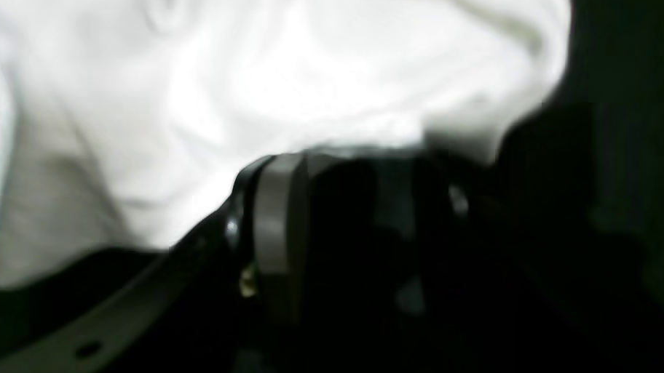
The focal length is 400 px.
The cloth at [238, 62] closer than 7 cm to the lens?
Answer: Nope
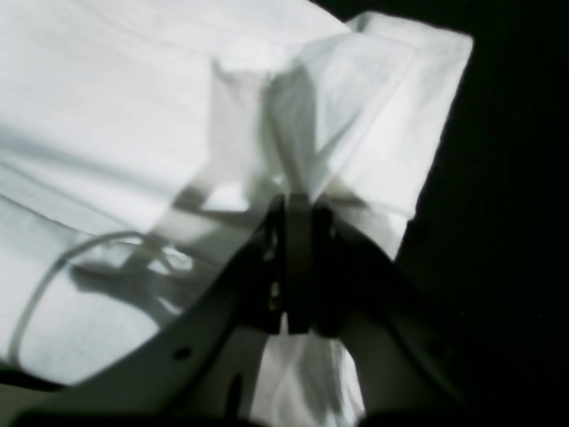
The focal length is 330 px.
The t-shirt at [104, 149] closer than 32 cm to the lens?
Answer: Yep
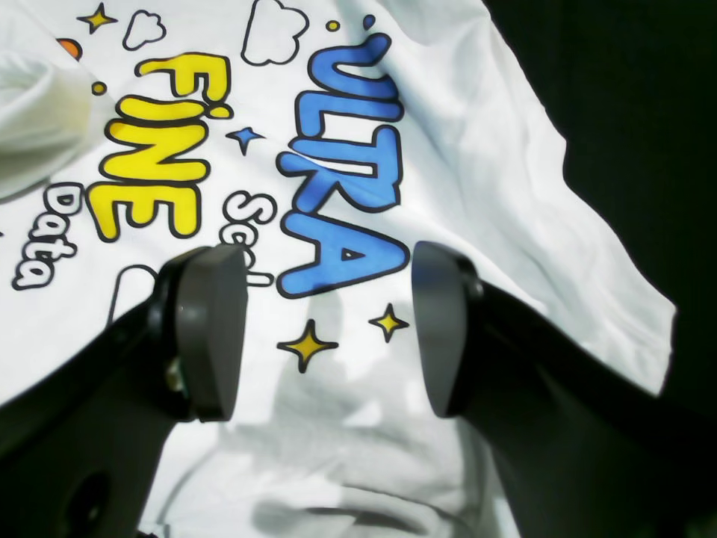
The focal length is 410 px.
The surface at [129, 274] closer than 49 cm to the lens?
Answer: Yep
